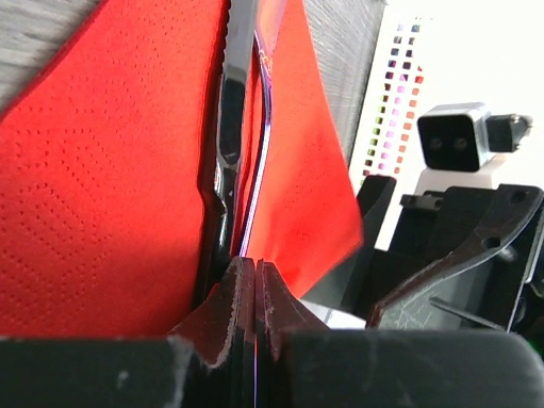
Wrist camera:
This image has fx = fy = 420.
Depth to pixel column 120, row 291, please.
I'd estimate 8.9 centimeters.

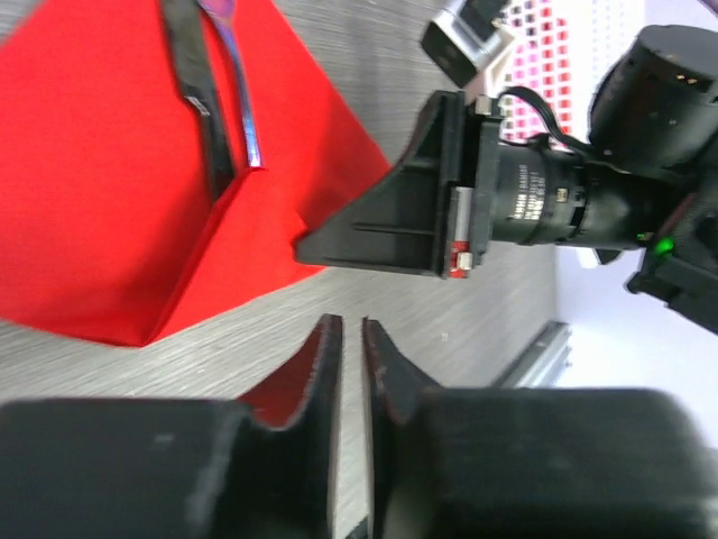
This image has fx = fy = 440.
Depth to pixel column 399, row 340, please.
I'd estimate 35.7 centimeters.

